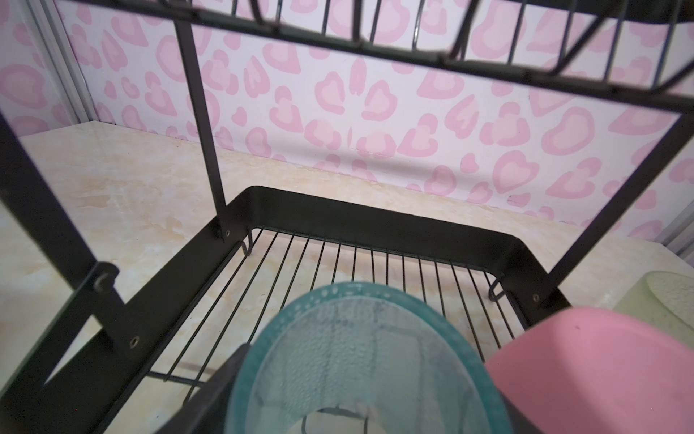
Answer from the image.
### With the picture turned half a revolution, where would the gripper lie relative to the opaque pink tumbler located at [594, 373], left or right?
Right

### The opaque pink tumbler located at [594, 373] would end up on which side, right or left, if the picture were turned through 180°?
Left

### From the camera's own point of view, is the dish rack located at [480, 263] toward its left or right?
Right

